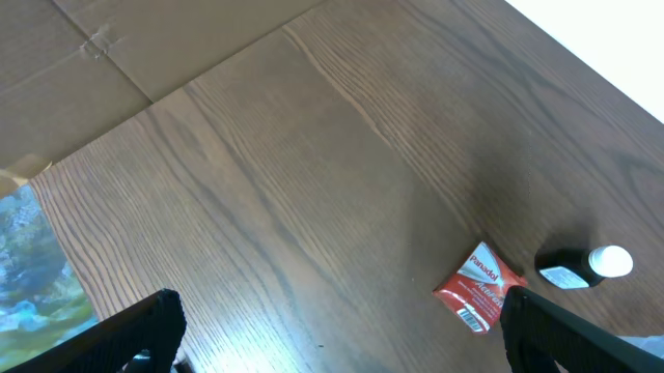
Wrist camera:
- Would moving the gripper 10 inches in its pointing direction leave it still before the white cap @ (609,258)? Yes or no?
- no
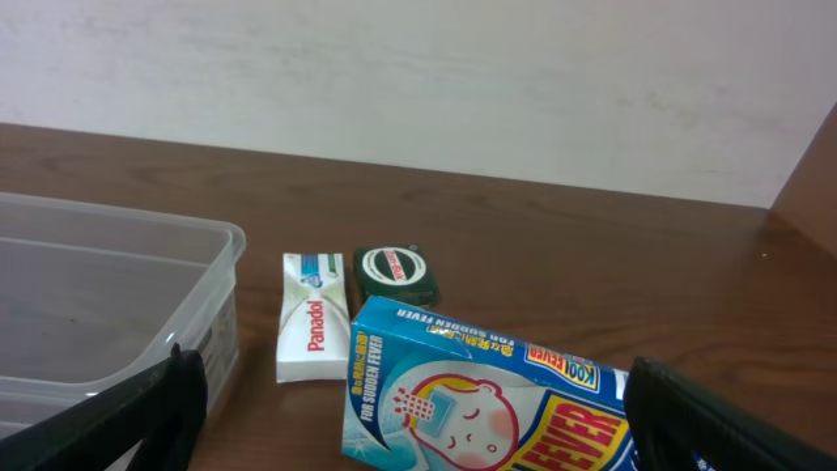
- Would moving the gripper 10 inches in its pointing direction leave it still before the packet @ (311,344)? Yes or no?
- no
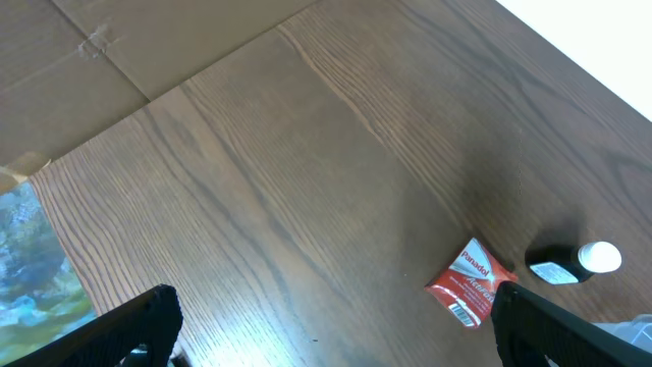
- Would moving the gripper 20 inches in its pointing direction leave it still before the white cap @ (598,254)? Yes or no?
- no
